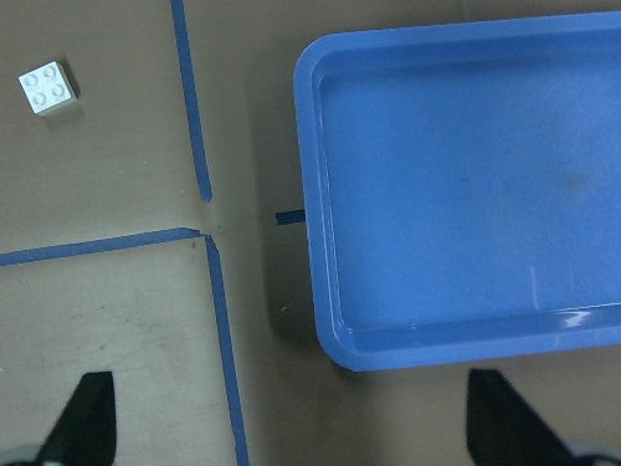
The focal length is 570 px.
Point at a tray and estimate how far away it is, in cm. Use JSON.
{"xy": [471, 149], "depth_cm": 48.4}
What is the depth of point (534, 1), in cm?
48.8
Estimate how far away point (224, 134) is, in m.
0.481
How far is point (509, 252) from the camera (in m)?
0.485
